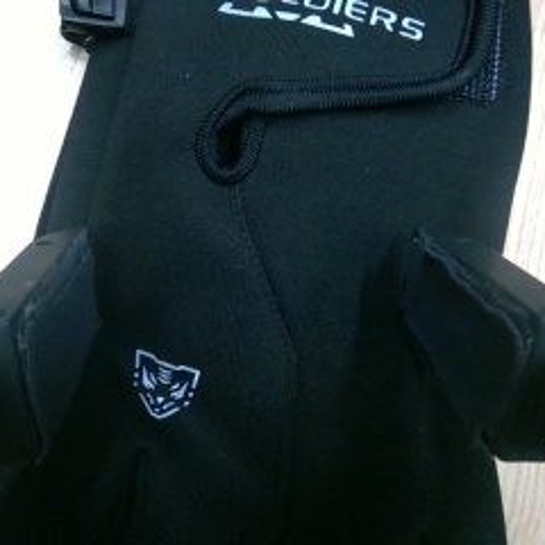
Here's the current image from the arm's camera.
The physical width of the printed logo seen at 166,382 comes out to 1 cm.
